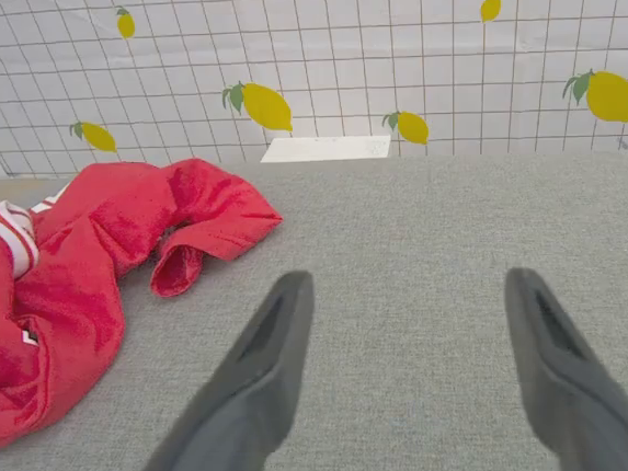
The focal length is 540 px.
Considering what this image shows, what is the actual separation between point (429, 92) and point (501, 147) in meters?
0.17

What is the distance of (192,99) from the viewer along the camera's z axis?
99.8cm

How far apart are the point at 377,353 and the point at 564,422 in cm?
19.4

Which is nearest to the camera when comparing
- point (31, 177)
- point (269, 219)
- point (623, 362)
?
point (623, 362)

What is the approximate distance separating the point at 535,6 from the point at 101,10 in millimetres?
699

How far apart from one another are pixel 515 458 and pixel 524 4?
2.536 feet

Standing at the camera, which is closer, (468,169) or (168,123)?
(468,169)

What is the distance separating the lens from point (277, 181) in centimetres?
44.4

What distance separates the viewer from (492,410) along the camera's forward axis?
8.94 inches

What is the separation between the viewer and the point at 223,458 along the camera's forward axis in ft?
0.23

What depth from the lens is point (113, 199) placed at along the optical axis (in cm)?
33.7

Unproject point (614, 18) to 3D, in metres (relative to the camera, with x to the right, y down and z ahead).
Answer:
(0.463, -0.339, 0.769)

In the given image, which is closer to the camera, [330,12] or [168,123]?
[330,12]

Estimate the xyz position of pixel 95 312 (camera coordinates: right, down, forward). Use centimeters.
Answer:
(-11.7, 4.2, 30.6)

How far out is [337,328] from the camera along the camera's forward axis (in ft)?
0.93

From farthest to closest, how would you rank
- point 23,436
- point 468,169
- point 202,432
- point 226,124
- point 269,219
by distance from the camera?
point 226,124, point 468,169, point 269,219, point 23,436, point 202,432

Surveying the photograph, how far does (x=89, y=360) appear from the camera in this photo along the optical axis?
0.915ft

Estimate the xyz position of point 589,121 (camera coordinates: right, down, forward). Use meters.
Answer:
(0.476, -0.202, 0.870)

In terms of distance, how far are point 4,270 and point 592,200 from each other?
0.36 metres

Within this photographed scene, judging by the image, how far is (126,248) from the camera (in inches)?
13.17

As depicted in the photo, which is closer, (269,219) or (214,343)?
(214,343)

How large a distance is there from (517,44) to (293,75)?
37.7 centimetres

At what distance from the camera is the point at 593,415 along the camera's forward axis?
69 millimetres
